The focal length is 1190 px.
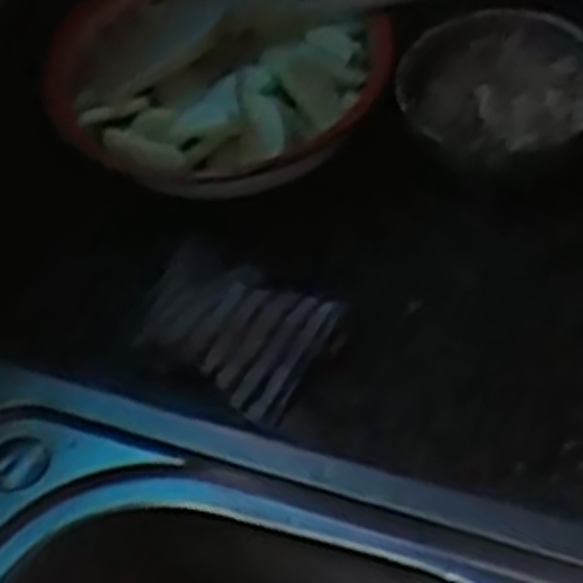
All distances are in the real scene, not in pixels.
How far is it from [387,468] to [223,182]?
19.4 cm

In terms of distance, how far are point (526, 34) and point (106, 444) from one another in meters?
0.347

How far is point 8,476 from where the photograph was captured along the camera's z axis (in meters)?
0.652

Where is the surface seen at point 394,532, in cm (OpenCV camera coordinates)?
(5.3, 12.3, 60.0)

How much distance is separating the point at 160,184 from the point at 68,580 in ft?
0.756

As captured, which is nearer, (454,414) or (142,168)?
(454,414)

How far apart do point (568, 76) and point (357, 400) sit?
0.241 meters

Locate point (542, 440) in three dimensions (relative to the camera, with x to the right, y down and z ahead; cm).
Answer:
(13.0, 7.7, 60.7)

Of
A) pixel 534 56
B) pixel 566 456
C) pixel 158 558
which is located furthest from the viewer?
pixel 534 56

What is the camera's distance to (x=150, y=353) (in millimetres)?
664

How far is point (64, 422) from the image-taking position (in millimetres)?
659

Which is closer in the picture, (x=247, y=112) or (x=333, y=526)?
(x=333, y=526)

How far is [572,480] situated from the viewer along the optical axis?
1.926ft

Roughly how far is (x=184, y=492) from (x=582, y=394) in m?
0.219

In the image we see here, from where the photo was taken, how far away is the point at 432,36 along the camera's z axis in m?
0.740

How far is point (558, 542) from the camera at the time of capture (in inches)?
22.58

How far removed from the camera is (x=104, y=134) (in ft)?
2.336

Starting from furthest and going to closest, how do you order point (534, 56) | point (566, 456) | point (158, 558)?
point (534, 56) > point (158, 558) > point (566, 456)

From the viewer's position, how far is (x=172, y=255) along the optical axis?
69.8cm

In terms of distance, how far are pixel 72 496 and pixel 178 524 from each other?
0.189ft

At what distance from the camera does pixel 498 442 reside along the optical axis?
607 millimetres

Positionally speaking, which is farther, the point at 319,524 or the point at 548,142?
the point at 548,142

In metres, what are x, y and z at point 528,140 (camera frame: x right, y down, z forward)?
(0.136, -0.086, 0.690)
